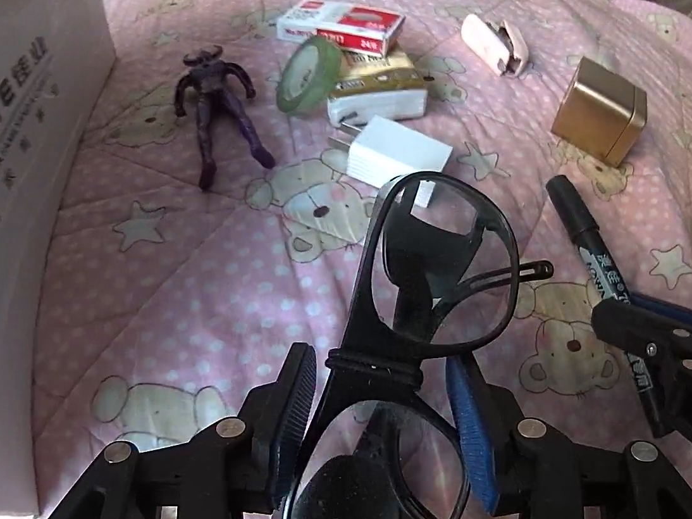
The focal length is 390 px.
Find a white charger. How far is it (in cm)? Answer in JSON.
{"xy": [384, 151], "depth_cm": 17.0}
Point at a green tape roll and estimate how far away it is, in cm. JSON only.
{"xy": [310, 74], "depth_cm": 18.9}
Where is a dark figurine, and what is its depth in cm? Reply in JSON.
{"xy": [209, 74], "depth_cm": 19.9}
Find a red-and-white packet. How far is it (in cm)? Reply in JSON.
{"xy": [359, 28], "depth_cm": 19.0}
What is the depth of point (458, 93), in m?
0.233
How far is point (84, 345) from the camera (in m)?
0.125
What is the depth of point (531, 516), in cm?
5.2
